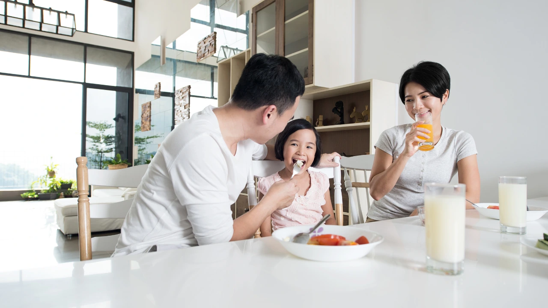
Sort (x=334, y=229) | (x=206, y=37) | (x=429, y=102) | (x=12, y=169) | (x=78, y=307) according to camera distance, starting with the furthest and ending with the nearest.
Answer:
(x=12, y=169) → (x=206, y=37) → (x=429, y=102) → (x=334, y=229) → (x=78, y=307)

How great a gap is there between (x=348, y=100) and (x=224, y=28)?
215 centimetres

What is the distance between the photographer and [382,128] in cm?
262

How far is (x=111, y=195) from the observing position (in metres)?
5.30

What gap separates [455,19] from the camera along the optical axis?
2.38 meters

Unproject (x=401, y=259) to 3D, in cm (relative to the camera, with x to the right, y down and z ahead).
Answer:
(23, 19, 63)

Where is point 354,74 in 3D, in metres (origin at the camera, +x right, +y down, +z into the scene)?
(0.72, -0.71, 3.08)

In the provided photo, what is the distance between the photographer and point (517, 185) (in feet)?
2.78

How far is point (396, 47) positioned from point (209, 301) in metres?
2.72

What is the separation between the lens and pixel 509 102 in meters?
2.09

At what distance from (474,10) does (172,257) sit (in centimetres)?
250

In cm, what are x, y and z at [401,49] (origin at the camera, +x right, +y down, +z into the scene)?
(99, -82, 269)

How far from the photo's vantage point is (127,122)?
24.9 ft

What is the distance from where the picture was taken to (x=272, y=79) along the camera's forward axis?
948mm

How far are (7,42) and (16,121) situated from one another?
1.51m

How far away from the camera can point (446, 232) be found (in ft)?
1.76

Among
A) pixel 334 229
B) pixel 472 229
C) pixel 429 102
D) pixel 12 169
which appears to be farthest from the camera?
pixel 12 169

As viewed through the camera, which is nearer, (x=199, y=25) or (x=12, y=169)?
(x=199, y=25)

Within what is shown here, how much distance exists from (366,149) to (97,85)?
6.49 meters

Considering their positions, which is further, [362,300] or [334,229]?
[334,229]

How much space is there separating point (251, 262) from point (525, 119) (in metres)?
2.10

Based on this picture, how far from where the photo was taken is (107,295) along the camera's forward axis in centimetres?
47

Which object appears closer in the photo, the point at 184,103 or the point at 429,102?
the point at 429,102
